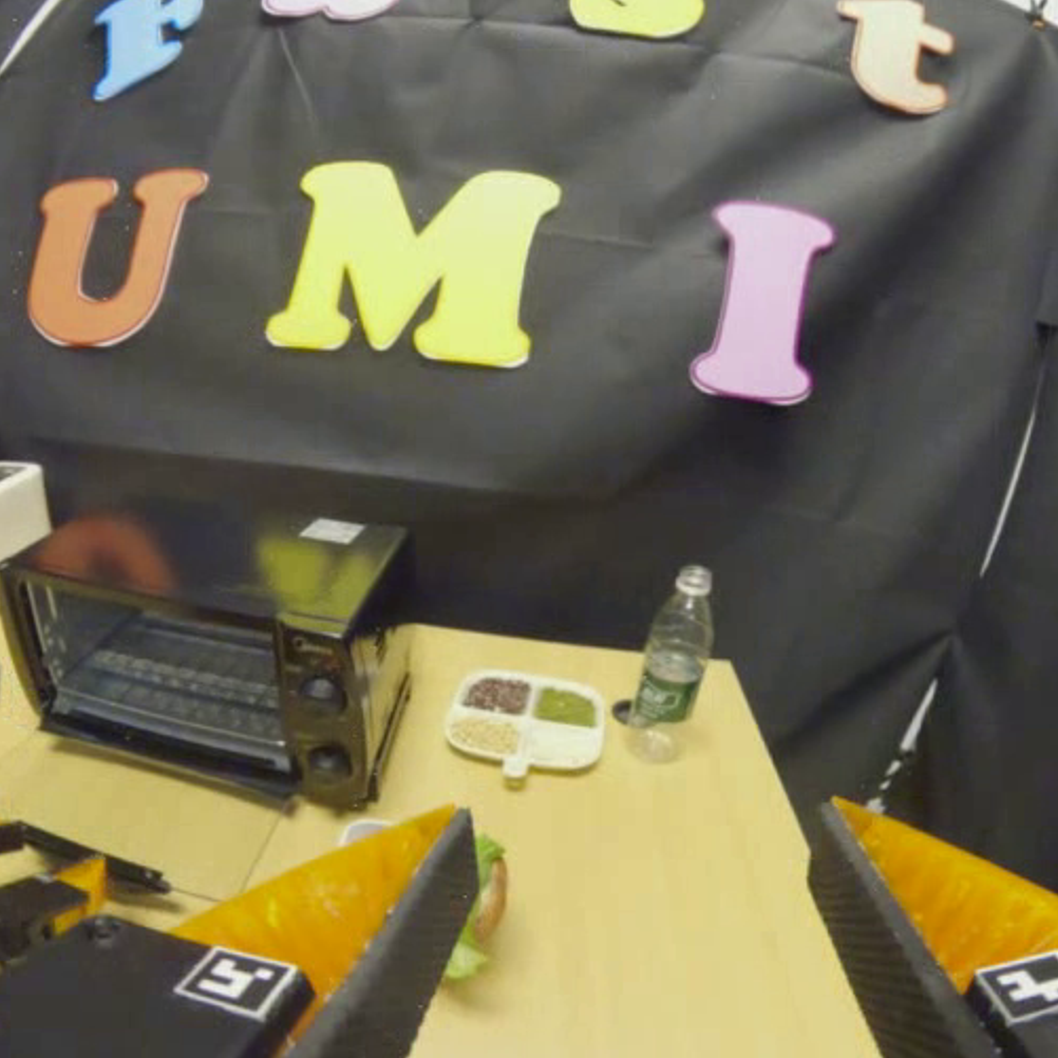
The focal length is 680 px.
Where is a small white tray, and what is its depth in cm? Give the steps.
Location: (501, 731)
Opposite edges: (449, 714), (603, 741)
Span in the image = sqrt((603 - 449)^2 + (741 - 714)^2) = 156 px
Physical span ≈ 16.6 cm
Distance from the camera = focal length * physical span / span in the image = 680 * 16.6 / 156 = 72.4 cm
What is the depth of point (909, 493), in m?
0.92
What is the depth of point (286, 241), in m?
0.74
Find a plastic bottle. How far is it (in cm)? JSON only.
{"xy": [678, 636], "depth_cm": 64.3}
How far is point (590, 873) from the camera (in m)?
0.51
